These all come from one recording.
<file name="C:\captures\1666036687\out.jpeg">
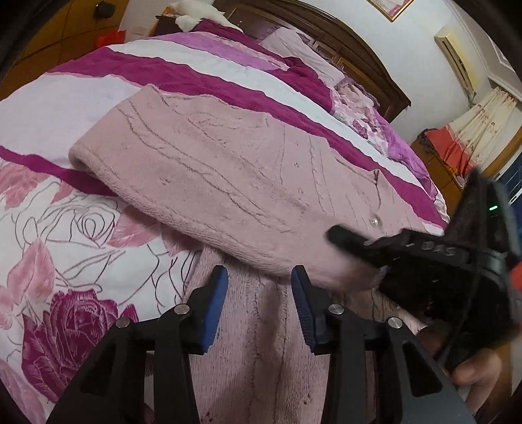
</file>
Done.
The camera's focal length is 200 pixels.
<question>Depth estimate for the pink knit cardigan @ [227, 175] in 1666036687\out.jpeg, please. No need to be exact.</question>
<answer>about 16 centimetres</answer>
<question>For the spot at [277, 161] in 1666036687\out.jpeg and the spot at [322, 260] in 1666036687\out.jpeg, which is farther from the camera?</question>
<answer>the spot at [277, 161] in 1666036687\out.jpeg</answer>
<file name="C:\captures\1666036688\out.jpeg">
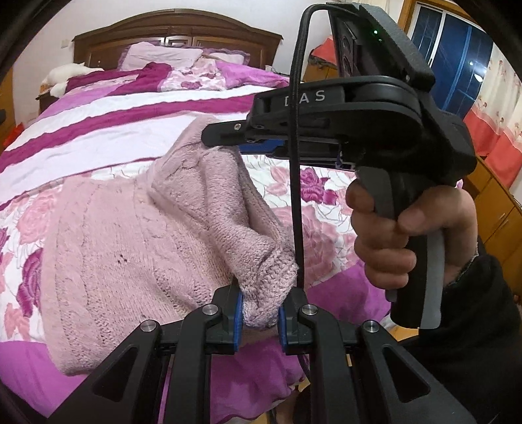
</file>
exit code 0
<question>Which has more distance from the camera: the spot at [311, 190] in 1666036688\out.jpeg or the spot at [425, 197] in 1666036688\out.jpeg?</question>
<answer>the spot at [311, 190] in 1666036688\out.jpeg</answer>
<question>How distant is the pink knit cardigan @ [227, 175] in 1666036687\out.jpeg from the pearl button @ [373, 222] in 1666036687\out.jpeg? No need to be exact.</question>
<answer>about 23 centimetres</answer>
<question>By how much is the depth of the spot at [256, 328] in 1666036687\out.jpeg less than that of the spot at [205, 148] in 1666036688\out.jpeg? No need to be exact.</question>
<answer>4 centimetres</answer>
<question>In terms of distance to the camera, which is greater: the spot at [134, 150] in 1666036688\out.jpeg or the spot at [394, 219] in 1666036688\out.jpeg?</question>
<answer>the spot at [134, 150] in 1666036688\out.jpeg</answer>
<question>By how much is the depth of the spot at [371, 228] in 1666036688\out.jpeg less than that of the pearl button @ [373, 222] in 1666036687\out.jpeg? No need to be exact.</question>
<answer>16 centimetres</answer>
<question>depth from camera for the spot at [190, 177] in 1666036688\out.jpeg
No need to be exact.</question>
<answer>about 14 centimetres</answer>
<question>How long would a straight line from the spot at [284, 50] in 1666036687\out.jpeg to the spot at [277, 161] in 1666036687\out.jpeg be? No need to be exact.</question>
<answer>about 149 centimetres</answer>
